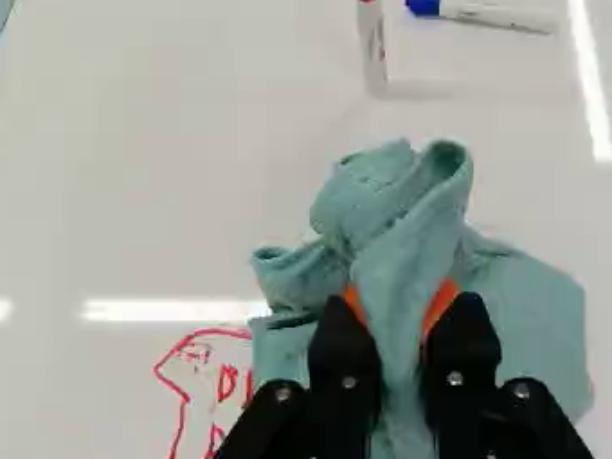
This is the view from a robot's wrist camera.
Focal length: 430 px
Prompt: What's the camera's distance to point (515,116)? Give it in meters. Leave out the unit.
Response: 0.298

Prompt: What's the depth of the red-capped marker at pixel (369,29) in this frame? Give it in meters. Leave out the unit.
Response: 0.267

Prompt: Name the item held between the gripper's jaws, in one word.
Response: Cloth

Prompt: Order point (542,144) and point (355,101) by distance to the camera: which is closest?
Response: point (542,144)

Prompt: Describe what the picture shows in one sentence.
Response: A black gripper with orange tips holds a crumpled teal cloth over a glossy white surface that has red marker drawing on it and two markers lying near the top edge.

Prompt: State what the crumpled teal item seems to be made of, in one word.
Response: Fabric

